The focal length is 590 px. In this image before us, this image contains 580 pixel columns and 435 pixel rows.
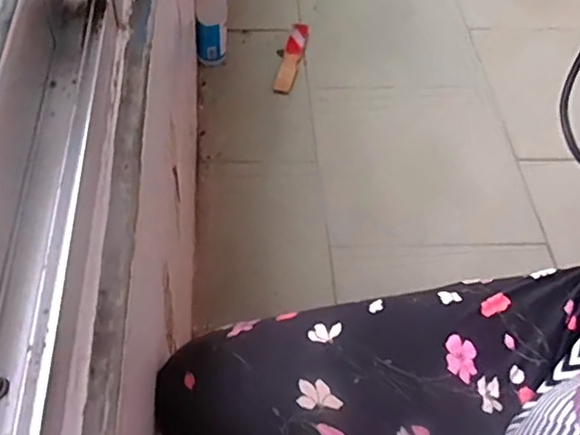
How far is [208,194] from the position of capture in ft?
3.613

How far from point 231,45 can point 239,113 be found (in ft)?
0.668

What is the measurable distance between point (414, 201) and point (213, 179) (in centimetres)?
39.4

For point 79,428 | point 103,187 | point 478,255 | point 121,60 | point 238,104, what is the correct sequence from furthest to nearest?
point 238,104
point 478,255
point 121,60
point 103,187
point 79,428

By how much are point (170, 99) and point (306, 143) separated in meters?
0.287

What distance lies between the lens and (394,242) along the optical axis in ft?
3.631

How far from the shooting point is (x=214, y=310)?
0.987 m

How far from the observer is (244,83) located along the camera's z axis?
1.273 meters

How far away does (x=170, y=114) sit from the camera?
1.157 meters

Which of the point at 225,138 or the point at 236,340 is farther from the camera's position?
the point at 225,138

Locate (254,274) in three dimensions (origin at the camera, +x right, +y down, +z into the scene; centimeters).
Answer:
(-6.3, 9.8, 102.6)

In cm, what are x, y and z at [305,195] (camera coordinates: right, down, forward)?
(2.9, -4.2, 113.6)

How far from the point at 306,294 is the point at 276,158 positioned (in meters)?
0.294

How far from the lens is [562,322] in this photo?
0.472 meters

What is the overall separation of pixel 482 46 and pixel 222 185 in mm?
712

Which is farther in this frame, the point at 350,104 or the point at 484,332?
the point at 350,104

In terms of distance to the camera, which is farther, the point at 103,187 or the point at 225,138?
the point at 225,138

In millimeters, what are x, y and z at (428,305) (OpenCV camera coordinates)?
(112, 72, 495)

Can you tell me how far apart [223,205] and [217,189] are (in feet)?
0.131

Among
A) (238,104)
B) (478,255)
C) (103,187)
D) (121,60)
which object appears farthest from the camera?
(238,104)

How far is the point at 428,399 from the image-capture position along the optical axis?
0.459 meters

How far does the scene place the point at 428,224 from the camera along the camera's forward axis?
1142mm

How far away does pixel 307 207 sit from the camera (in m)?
1.118
